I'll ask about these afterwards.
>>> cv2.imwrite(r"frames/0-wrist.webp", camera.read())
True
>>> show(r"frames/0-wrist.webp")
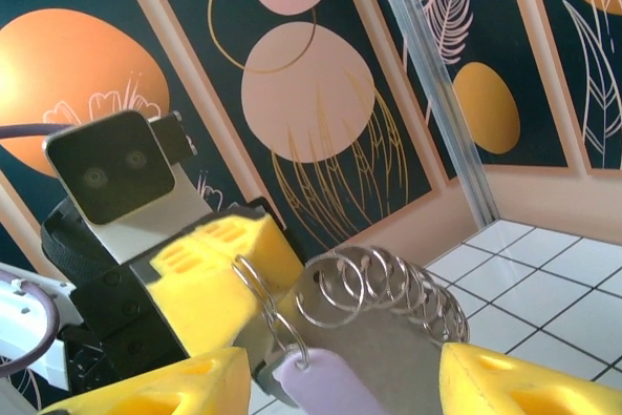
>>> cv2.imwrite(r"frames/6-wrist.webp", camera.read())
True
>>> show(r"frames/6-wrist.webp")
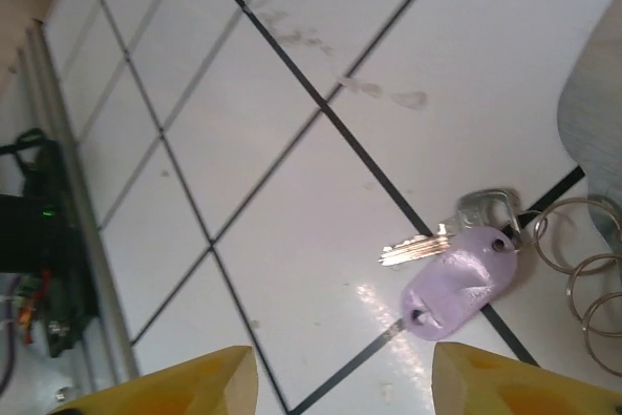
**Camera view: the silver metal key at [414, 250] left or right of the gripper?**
right

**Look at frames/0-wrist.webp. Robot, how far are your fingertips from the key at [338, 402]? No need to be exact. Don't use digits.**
forty-six millimetres

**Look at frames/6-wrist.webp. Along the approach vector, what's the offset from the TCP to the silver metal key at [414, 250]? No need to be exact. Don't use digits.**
sixty-five millimetres

